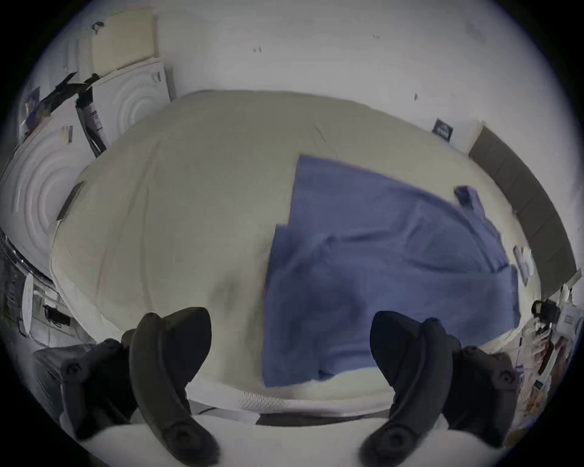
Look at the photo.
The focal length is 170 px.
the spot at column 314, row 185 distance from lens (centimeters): 26.2
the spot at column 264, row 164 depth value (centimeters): 28.4
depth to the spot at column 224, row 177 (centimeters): 25.9
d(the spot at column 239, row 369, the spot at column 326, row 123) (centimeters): 57.2
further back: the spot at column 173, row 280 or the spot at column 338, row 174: spot at column 338, row 174
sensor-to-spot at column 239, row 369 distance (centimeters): 12.7
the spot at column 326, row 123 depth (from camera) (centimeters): 43.8
